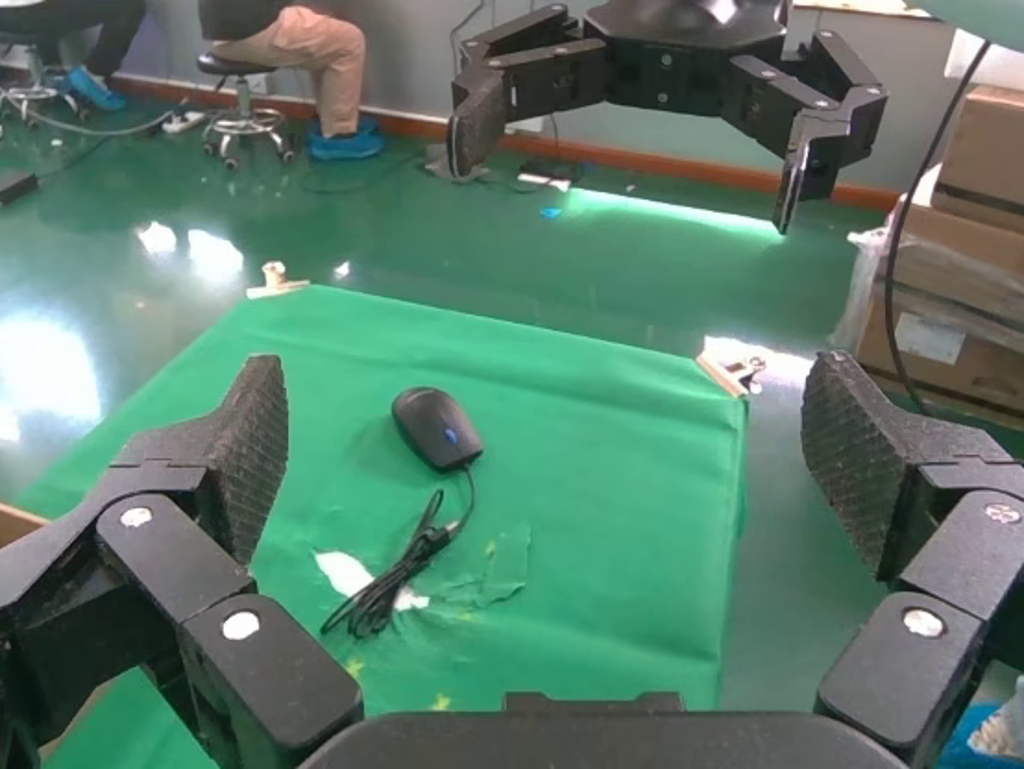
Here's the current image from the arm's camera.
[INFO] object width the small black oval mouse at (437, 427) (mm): 61
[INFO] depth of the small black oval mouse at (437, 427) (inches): 29
